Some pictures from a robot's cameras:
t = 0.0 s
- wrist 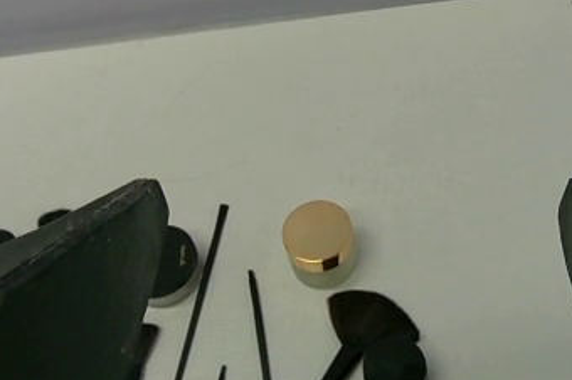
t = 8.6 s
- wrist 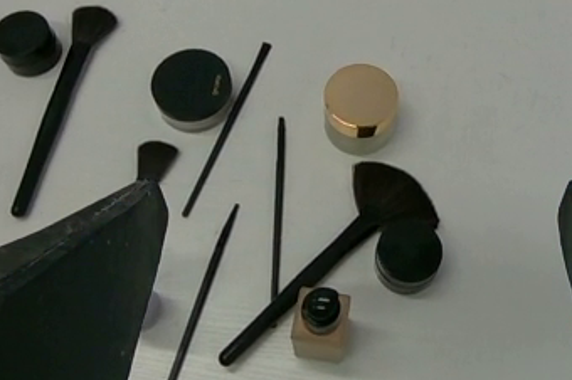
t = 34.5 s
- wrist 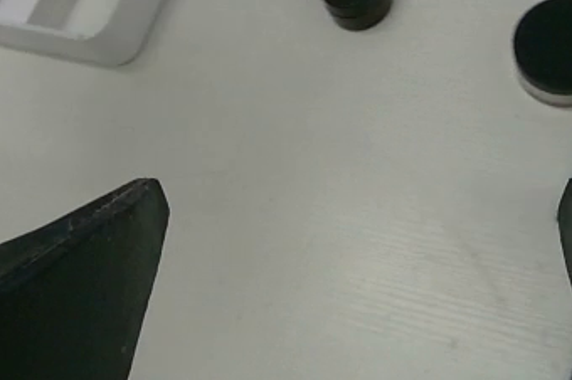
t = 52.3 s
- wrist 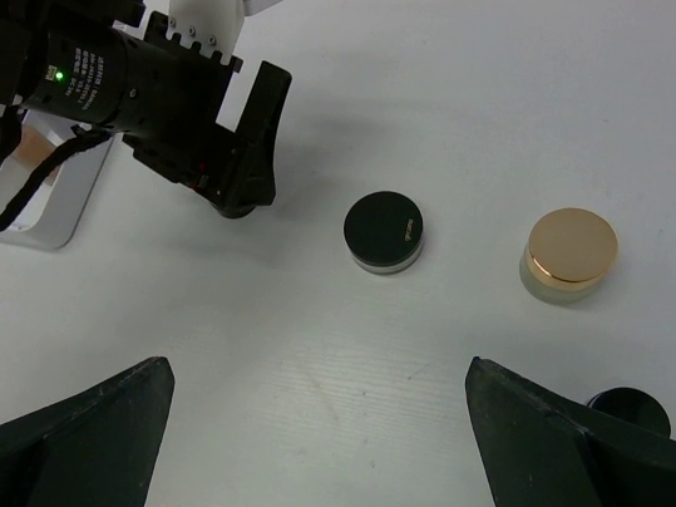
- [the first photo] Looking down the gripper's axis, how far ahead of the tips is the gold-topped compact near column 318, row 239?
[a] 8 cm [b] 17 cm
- [b] 17 cm
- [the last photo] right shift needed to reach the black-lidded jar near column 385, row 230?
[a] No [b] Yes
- [b] Yes
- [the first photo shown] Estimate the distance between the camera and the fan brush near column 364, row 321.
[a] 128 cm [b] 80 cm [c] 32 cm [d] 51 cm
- [d] 51 cm
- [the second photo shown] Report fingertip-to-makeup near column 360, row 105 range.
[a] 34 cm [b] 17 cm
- [a] 34 cm
